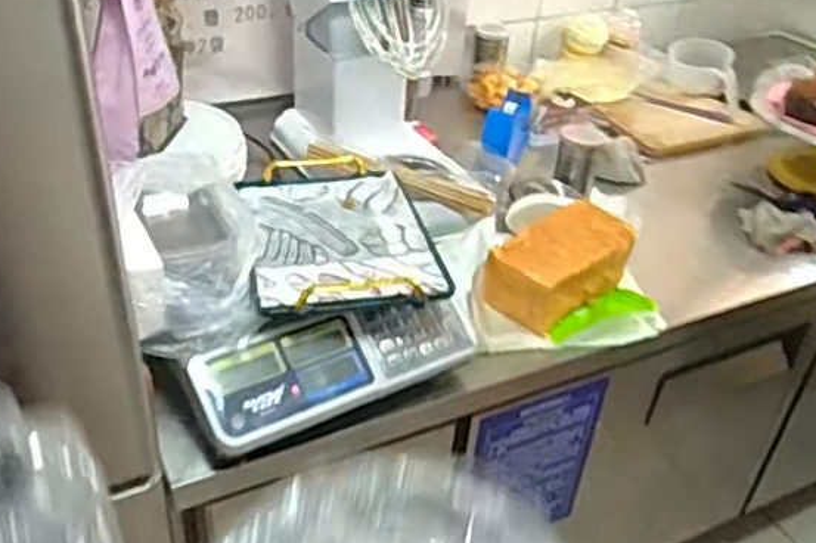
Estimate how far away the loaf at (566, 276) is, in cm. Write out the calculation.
Opposite edges: (493, 310), (624, 220)
True size ≈ 21.1 cm
Size in the image = sqrt((624 - 493)^2 + (310 - 220)^2) = 159 px
Focal length ≈ 860 px
Distance from the camera = focal length * true size / size in the image = 860 * 21.1 / 159 = 114.1 cm
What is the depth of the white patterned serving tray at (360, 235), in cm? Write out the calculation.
Opposite edges: (254, 291), (449, 273)
True size ≈ 23.9 cm
Size in the image = sqrt((449 - 254)^2 + (291 - 273)^2) = 196 px
Distance from the camera = focal length * true size / size in the image = 860 * 23.9 / 196 = 104.9 cm
